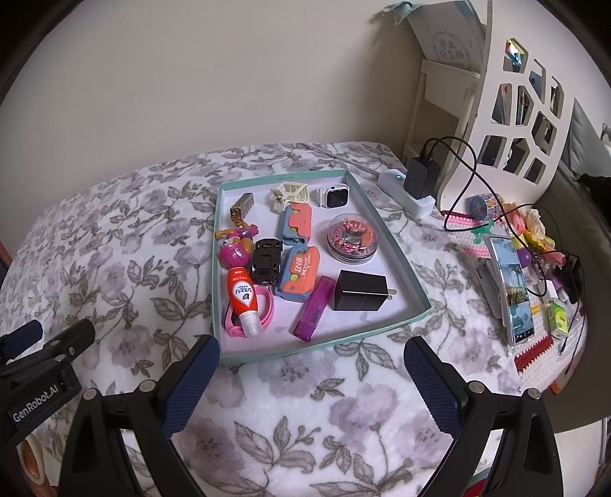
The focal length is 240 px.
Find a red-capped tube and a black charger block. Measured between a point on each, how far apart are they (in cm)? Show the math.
Red-capped tube: at (243, 302), depth ≈ 21.8 cm
Black charger block: at (361, 291), depth ≈ 23.0 cm
Gap in the image plane ≈ 11.6 cm
Depth gap = 23.0 − 21.8 = 1.2 cm
Straight-line distance = √(gap in the image plane² + depth gap²) = √(11.6² + 1.2²) = 11.7 cm
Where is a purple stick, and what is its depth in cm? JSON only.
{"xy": [313, 308], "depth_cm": 24.8}
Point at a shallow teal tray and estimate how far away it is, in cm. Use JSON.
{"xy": [414, 283], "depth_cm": 25.8}
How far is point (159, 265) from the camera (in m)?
0.290
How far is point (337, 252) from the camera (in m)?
0.291
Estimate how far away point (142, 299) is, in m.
0.256
